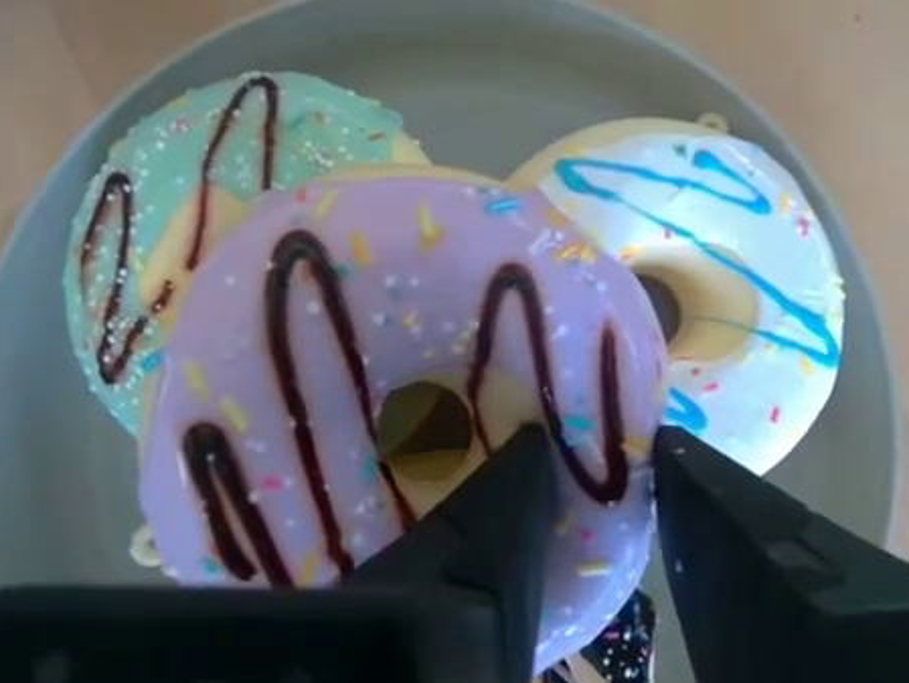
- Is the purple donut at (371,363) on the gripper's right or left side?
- left
